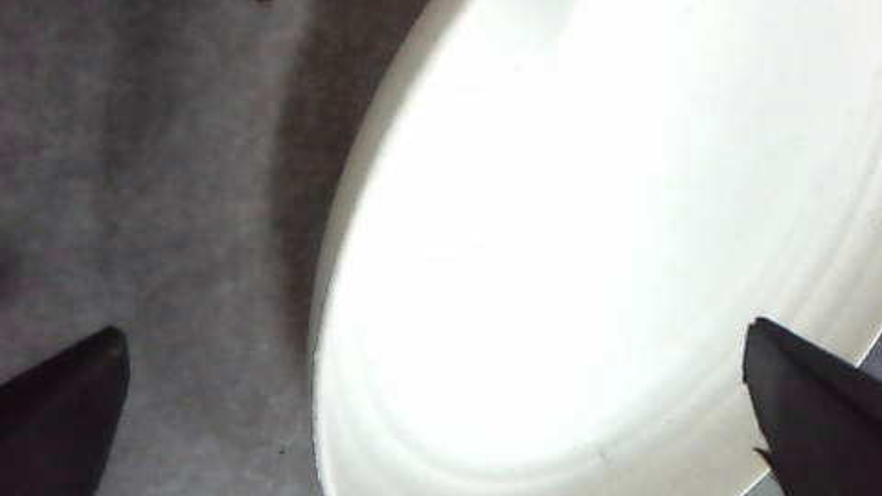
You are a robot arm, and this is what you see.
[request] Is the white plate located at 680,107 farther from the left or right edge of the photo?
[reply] Left
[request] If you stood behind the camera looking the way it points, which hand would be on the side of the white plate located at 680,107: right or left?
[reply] Right
